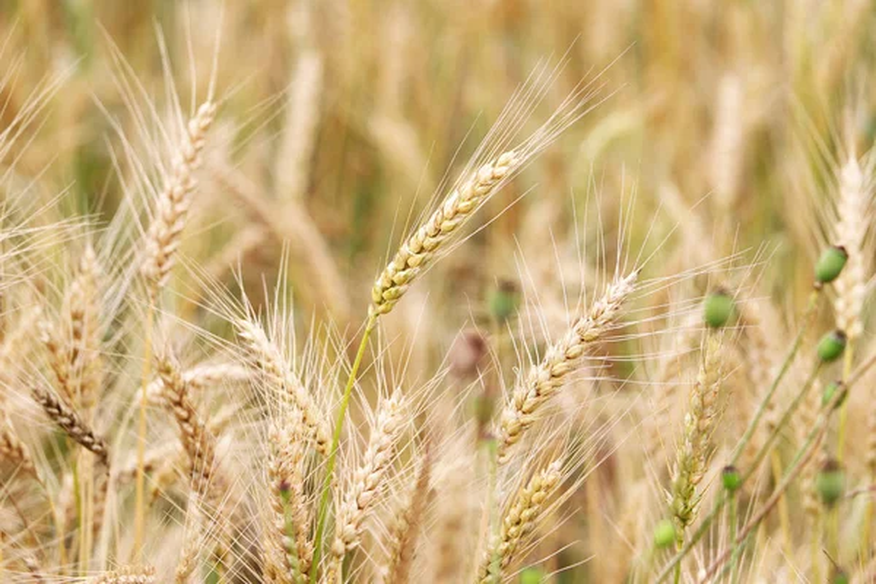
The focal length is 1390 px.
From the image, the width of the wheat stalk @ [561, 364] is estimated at 1.2 centimeters.
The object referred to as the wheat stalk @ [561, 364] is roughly 8.5 centimeters long.
